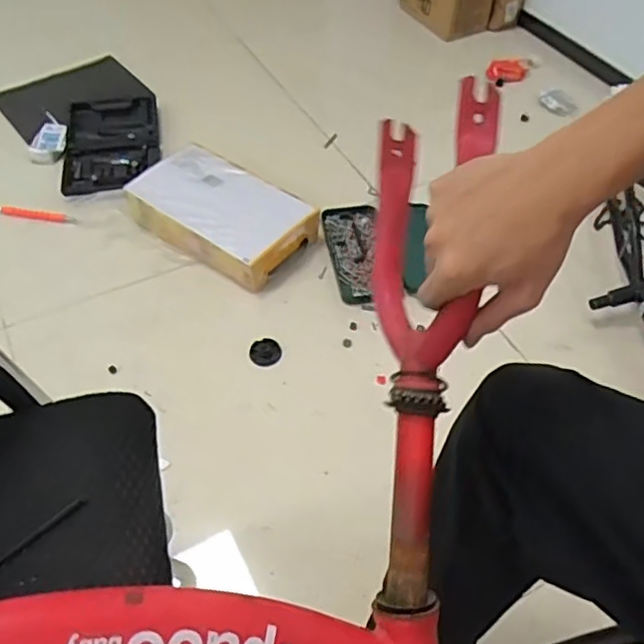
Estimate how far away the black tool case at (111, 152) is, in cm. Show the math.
Edge pixels: (110, 99), (110, 191)
True size ≈ 21.0 cm
Size in the image = 191 − 99 = 92 px
Focal length ≈ 620 px
Distance = focal length × true size ÷ size in the image = 620 × 21.0 ÷ 92 = 141.5 cm
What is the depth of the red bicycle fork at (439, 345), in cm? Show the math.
Edge pixels: (465, 76), (403, 611)
True size ≈ 39.4 cm
Size in the image = √((465 − 403)² + (611 − 76)²) = 539 px
Distance = focal length × true size ÷ size in the image = 620 × 39.4 ÷ 539 = 45.3 cm
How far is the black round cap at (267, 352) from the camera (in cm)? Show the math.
Edge pixels: (248, 353), (282, 353)
True size ≈ 5.9 cm
Size in the image = 282 − 248 = 34 px
Distance = focal length × true size ÷ size in the image = 620 × 5.9 ÷ 34 = 107.6 cm
